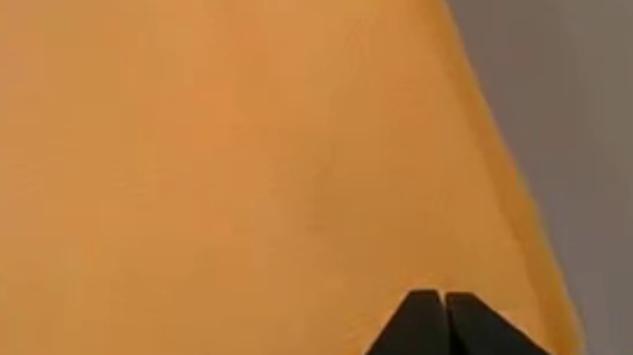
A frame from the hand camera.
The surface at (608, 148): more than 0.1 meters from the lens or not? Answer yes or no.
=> Yes
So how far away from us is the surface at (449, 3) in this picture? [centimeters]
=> It's roughly 16.1 centimeters from the lens.
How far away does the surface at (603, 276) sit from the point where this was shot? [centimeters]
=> It's roughly 13.0 centimeters from the lens.
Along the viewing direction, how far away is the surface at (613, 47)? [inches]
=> The depth is 6.0 inches.
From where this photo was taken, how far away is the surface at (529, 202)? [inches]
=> Roughly 5.4 inches.
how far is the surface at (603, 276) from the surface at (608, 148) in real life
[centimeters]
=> About 2.6 centimeters apart.
